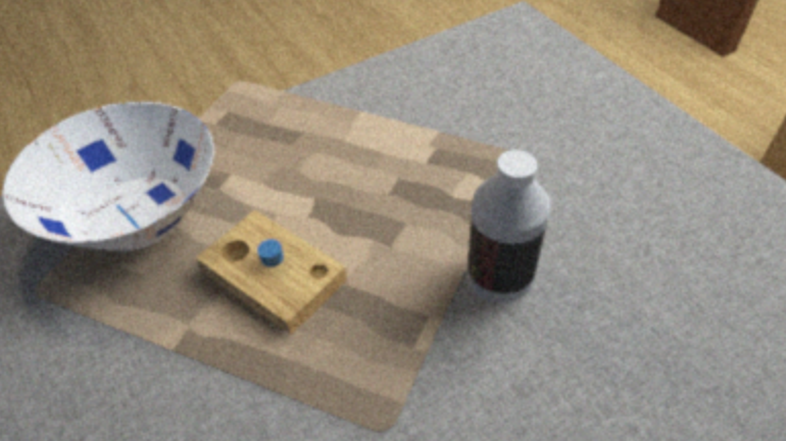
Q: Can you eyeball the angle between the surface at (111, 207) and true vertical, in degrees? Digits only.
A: 90
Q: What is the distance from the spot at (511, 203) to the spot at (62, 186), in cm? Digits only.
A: 45.7
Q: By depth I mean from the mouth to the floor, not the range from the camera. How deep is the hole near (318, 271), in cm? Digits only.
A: 0.9
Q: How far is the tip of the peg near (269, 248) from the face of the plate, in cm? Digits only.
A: 1.5
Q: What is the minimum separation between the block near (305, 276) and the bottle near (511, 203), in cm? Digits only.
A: 11.3
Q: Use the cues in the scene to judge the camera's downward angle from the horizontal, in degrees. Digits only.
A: 48
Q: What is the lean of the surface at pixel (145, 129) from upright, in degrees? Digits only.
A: 34
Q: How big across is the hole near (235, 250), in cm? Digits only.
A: 2.7
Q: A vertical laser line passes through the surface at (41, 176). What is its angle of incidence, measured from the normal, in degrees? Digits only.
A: 57
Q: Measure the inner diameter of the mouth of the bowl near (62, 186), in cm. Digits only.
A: 18.9
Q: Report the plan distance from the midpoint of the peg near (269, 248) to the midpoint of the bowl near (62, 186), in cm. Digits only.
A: 17.4
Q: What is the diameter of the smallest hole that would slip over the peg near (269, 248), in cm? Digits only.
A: 2.2
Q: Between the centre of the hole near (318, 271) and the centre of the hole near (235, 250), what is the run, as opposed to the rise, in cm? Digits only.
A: 8.5
